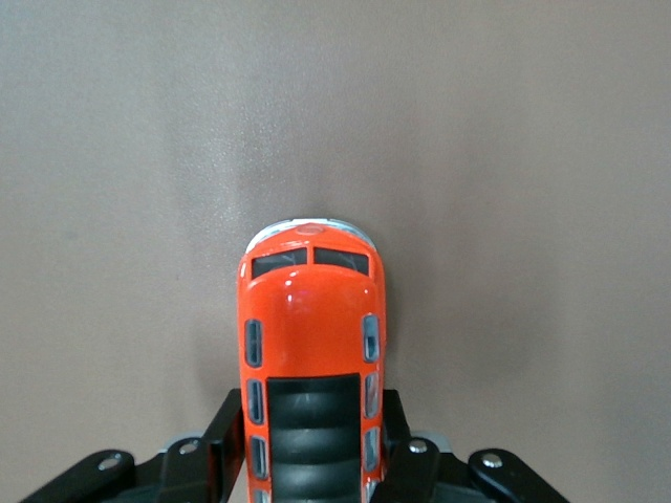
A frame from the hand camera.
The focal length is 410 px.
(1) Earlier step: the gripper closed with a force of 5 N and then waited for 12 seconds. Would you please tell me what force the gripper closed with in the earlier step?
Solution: The gripper closed with a force of 5 N.
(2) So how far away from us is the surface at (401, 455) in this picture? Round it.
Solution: 11 cm
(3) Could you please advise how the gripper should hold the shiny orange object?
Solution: Gently, by both sides.
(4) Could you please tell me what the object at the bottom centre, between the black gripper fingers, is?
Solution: It is an orange toy bus with a dark ribbed section on its roof.
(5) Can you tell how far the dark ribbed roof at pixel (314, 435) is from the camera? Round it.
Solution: 12 cm
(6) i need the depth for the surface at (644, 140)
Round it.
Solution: 16 cm
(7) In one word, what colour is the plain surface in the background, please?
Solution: Grey.
